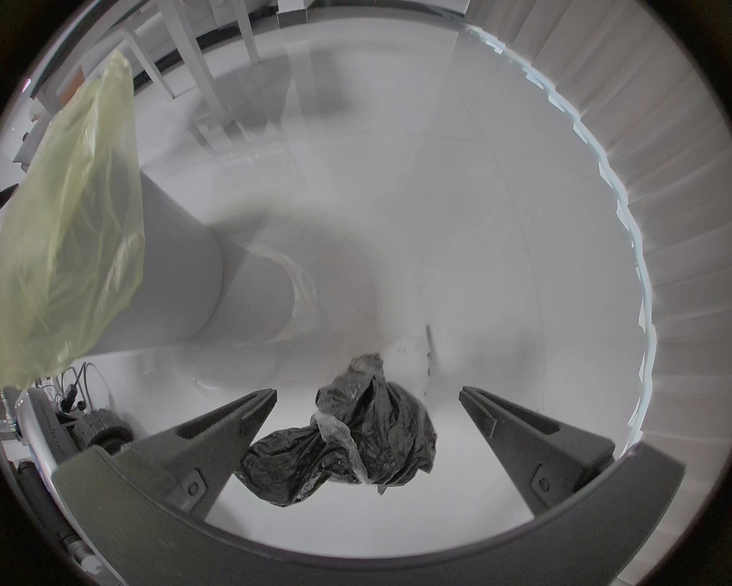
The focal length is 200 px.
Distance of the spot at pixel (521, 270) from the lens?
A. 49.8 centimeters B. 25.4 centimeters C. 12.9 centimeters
B
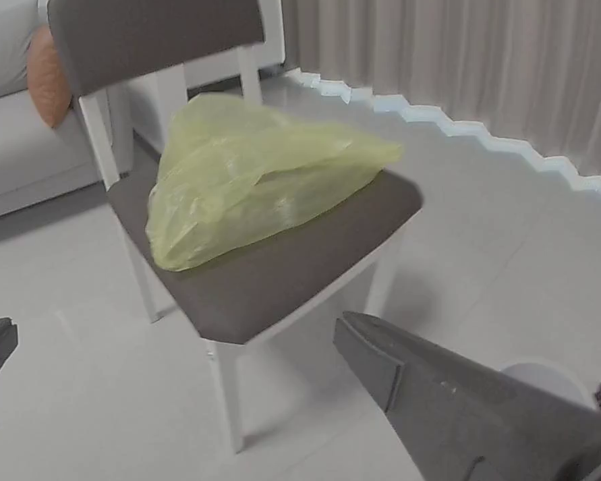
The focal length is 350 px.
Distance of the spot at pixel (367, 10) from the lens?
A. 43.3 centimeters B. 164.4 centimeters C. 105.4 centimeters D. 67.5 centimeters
B
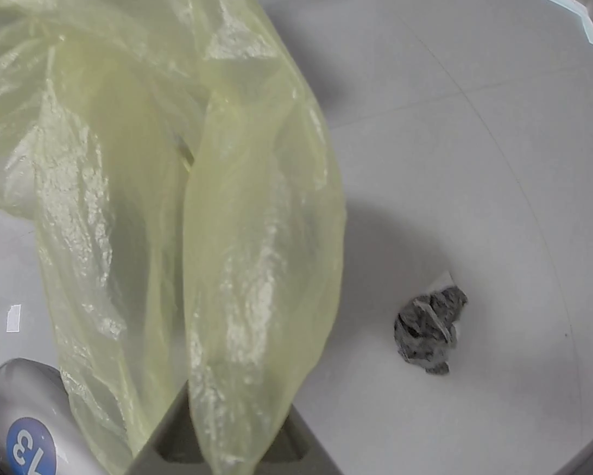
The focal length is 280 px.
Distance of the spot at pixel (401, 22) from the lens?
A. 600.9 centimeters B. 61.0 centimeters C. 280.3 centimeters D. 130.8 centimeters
B
